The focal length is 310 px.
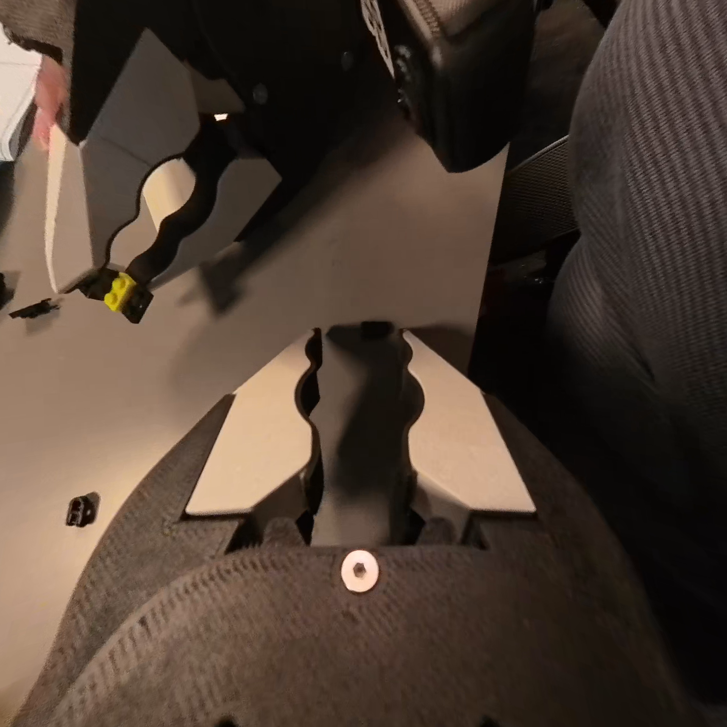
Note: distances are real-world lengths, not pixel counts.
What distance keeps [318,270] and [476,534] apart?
0.467ft

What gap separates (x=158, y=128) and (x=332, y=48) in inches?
2.90

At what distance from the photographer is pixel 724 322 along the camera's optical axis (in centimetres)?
9.4

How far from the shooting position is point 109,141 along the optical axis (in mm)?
98

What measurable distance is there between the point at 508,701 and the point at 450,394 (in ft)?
0.216

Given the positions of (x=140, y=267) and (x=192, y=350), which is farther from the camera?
(x=192, y=350)

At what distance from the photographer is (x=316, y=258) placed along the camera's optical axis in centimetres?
16.7

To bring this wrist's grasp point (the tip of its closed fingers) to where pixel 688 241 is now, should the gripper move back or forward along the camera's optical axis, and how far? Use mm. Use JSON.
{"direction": "back", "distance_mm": 57}

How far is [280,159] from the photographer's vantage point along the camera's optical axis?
5.54 inches

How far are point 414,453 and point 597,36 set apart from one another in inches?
48.91

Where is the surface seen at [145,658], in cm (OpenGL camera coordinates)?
(-2.9, -4.0, -4.1)

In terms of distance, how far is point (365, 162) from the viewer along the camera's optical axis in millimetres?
173

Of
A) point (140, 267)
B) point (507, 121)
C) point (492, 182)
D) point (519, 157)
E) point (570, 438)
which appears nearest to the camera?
point (507, 121)

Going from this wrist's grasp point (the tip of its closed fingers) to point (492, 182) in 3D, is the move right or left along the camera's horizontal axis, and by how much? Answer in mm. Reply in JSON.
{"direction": "right", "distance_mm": 68}

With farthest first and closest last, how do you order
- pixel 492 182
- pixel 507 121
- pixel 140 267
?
pixel 492 182, pixel 140 267, pixel 507 121

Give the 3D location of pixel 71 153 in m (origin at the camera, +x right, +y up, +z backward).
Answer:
(-0.091, 0.066, -0.095)

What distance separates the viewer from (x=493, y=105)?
7.9 centimetres

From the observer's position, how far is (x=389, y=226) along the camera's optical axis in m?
0.166

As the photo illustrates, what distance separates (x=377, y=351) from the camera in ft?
0.510

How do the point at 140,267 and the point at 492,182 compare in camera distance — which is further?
the point at 492,182

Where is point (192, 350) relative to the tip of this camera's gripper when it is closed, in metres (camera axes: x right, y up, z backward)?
(-0.093, -0.008, -0.012)

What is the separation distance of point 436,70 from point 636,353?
0.477ft

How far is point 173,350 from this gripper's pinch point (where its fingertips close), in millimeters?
105

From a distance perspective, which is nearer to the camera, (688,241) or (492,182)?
(688,241)

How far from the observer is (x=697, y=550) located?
5.99 inches

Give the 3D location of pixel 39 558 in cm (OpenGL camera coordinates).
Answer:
(-16.2, -9.8, -15.3)

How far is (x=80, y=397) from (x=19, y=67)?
0.781 ft
